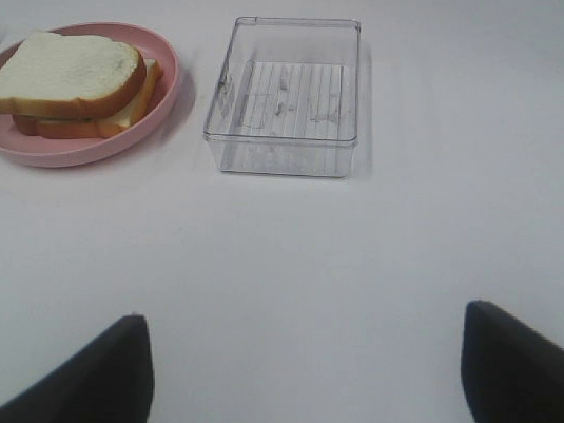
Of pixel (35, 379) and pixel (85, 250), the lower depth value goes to pixel (35, 379).
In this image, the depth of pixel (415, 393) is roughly 0.35 m.
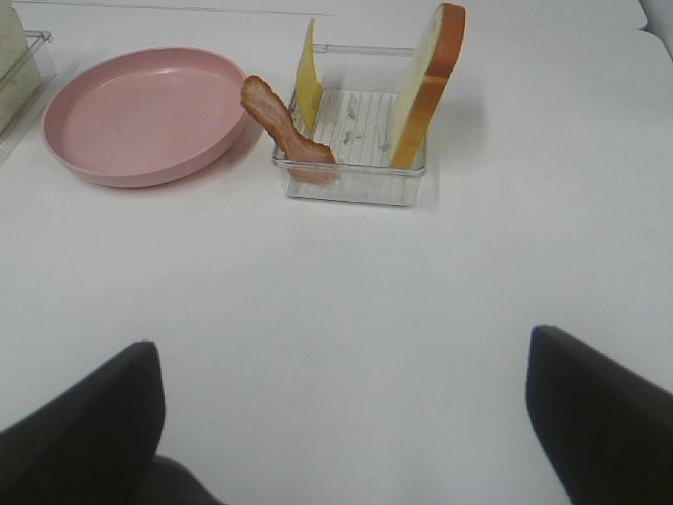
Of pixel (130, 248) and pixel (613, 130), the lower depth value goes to pixel (130, 248).
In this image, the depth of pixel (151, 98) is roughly 0.58 m.
